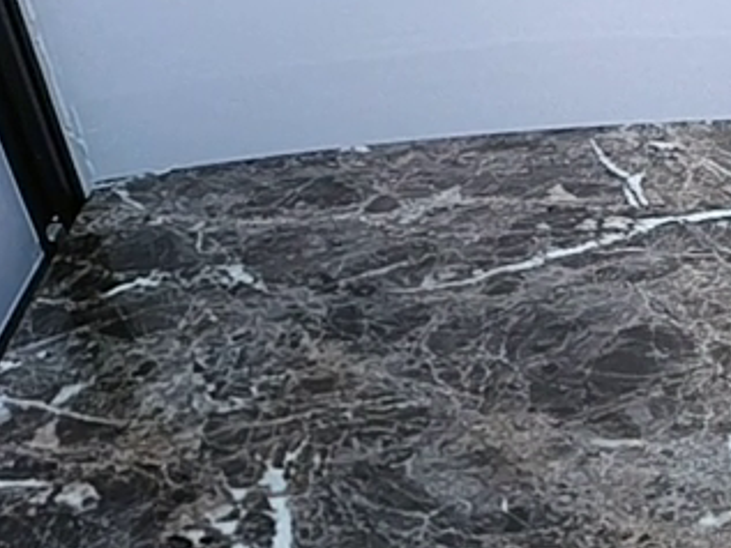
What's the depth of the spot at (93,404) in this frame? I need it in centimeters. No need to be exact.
29 centimeters

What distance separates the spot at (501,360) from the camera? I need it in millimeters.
282 millimeters

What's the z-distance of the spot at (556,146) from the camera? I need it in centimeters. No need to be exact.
41 centimeters

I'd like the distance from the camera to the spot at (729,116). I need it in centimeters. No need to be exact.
45 centimeters

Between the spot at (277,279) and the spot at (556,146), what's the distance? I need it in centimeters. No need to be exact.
17 centimeters

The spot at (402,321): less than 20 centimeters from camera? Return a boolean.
False

